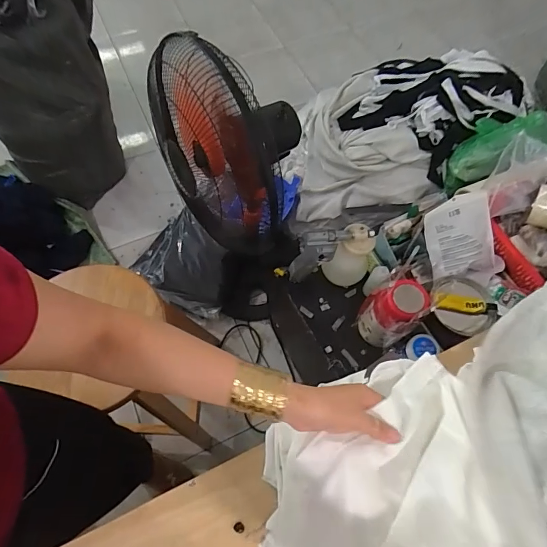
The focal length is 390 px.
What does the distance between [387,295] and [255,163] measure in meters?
0.376

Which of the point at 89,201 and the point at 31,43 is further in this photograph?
the point at 89,201

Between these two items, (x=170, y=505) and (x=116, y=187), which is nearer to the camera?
(x=170, y=505)

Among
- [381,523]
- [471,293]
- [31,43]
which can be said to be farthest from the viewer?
[31,43]

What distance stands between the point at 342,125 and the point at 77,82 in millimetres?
819

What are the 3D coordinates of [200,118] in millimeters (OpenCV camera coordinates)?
(-121, -259, 650)

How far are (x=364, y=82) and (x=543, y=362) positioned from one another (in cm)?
108.1

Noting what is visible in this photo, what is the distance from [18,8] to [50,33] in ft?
0.286

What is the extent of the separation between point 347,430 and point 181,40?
636 mm

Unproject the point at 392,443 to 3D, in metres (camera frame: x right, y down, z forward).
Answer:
(0.128, 0.184, 0.431)

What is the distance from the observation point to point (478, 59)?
4.011ft

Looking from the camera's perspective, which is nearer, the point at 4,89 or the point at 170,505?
the point at 170,505

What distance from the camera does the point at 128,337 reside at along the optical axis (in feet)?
1.208

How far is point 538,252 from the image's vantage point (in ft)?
2.882

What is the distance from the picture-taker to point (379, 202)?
51.30 inches

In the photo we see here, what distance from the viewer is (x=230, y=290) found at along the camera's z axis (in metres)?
1.369

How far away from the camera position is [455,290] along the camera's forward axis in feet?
2.851

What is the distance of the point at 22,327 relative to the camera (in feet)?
0.842

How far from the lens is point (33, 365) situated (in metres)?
0.321

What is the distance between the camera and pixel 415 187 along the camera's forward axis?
4.085 feet

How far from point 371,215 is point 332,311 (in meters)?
0.514

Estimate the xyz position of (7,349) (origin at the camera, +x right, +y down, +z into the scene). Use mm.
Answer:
(-173, 49, 254)

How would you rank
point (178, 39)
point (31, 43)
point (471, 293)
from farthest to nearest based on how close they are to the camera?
point (31, 43), point (471, 293), point (178, 39)
